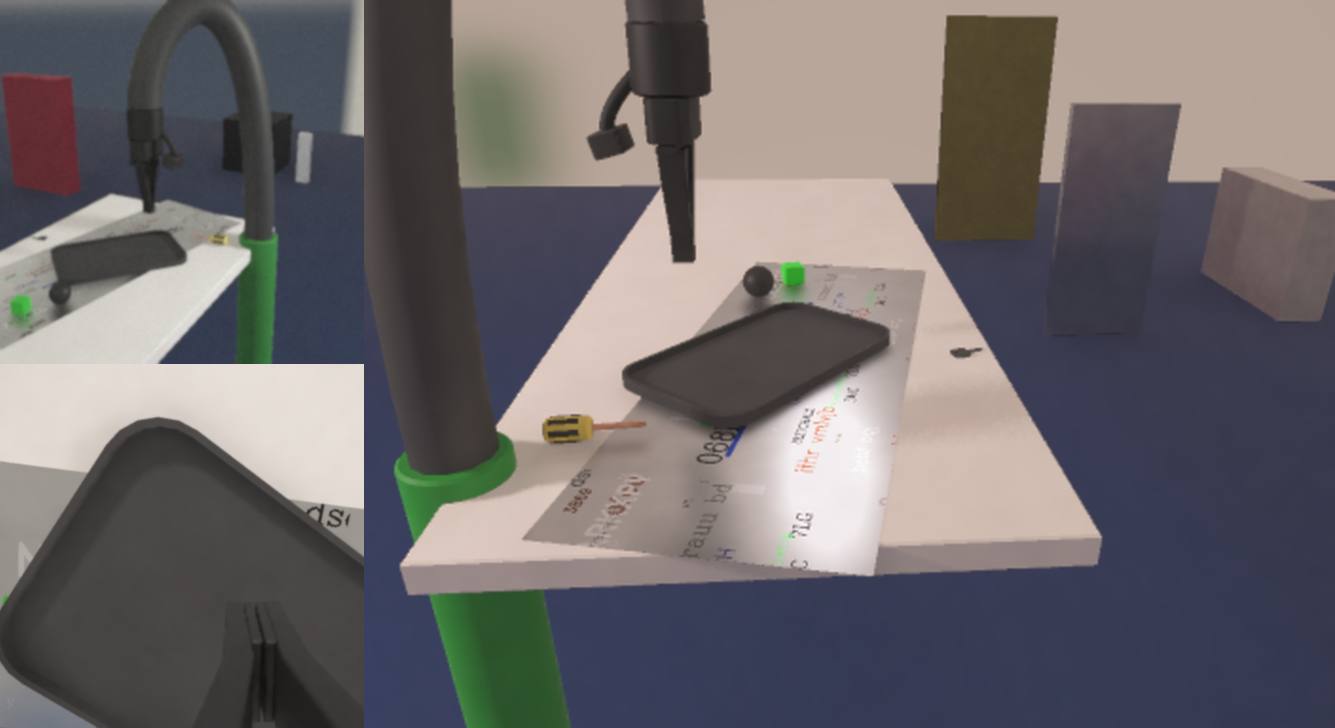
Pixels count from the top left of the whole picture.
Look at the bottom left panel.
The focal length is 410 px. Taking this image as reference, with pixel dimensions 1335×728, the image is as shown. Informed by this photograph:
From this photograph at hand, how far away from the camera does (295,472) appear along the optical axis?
0.724 feet

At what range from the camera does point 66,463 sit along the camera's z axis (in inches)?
8.96

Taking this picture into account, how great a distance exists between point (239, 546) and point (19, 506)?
123 millimetres

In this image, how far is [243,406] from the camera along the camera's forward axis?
0.703 feet

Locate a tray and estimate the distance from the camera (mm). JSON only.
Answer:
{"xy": [169, 584], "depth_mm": 237}

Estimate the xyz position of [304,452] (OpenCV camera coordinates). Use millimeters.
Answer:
(66, -50, 218)

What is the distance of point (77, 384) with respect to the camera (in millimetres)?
218

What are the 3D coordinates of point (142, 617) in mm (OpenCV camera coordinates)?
(-23, 42, 243)

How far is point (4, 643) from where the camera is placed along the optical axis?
0.246 m

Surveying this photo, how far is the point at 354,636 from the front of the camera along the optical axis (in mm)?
238

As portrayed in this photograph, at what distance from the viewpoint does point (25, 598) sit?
0.245 metres

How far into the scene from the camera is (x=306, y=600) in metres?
0.234
